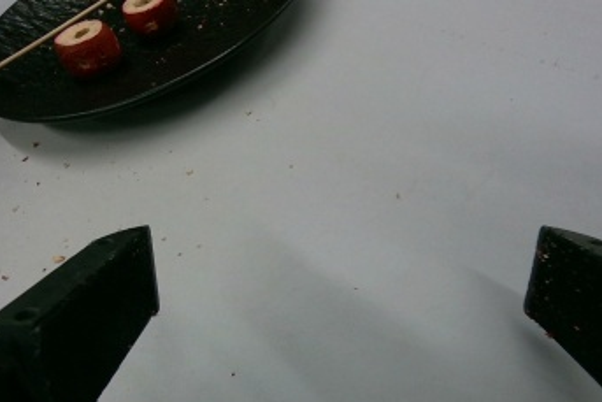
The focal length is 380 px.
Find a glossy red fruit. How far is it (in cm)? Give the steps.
Pixel: (86, 44)
Edge pixels: (60, 62), (115, 35)
Size in pixels = sqrt((115 - 60)^2 + (62 - 35)^2) = 61 px
Physical size ≈ 3.1 cm
Distance from the camera = focal length * physical size / size in pixels = 380 * 3.1 / 61 = 19.3 cm
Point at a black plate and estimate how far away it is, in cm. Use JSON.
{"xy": [30, 92], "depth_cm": 20.0}
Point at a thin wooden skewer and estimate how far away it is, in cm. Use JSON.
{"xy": [14, 57], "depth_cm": 21.9}
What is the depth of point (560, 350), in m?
0.10
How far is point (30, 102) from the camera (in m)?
0.19
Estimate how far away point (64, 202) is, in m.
0.17
